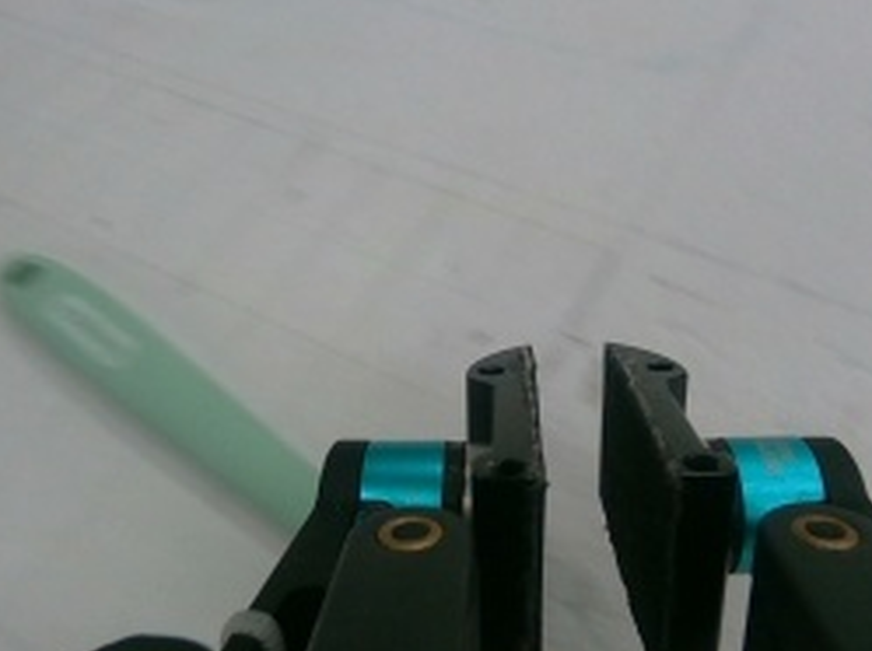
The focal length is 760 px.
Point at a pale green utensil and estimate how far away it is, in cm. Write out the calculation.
Position in the image: (89, 330)
Endpoints: (136, 413), (180, 358)
Size in the image = √((180 - 136)² + (413 - 358)²) = 70 px
True size ≈ 1.3 cm
Depth = focal length × true size / size in the image = 760 × 1.3 / 70 = 14.1 cm
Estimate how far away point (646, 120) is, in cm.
18.2
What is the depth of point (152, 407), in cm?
14.4
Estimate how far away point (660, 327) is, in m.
0.150
